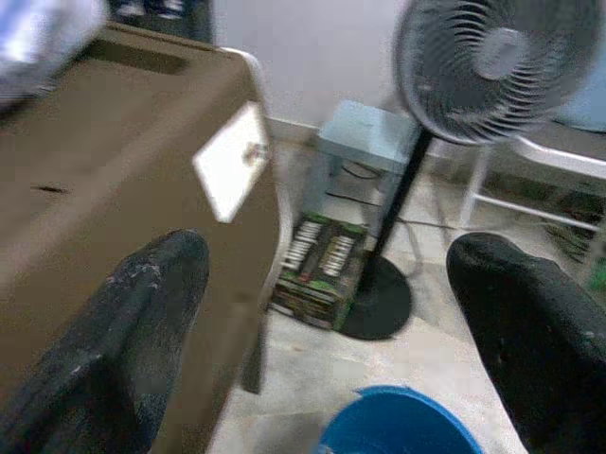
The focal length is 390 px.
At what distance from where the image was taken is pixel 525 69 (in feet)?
1.67

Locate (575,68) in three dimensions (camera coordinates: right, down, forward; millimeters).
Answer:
(360, -213, 511)

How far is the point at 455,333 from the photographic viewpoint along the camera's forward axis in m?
0.98

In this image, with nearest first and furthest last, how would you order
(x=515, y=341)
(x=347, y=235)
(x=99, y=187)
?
(x=515, y=341) < (x=99, y=187) < (x=347, y=235)

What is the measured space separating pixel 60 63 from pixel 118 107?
6.4cm

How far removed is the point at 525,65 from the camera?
1.662 ft

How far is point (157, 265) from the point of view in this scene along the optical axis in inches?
2.82

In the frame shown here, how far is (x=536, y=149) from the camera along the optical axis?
3.101ft

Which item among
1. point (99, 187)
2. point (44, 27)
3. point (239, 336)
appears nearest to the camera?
point (99, 187)

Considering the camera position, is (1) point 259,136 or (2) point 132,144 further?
(1) point 259,136

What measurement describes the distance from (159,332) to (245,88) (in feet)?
0.82

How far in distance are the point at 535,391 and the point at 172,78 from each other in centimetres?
27.5

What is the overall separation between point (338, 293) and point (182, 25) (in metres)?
0.86

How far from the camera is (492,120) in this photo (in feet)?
1.80

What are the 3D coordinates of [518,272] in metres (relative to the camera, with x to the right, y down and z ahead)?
(0.040, 0.009, 0.073)

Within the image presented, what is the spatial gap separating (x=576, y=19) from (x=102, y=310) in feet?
2.06

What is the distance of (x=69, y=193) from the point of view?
161 mm

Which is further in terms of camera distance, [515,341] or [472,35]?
[472,35]

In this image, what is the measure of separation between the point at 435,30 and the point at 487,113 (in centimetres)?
13.8

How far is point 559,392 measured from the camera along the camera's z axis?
0.202 ft

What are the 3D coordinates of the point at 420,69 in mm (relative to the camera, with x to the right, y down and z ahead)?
(157, -217, 524)

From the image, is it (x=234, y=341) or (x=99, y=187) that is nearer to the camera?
(x=99, y=187)

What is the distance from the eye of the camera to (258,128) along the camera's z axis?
12.08 inches
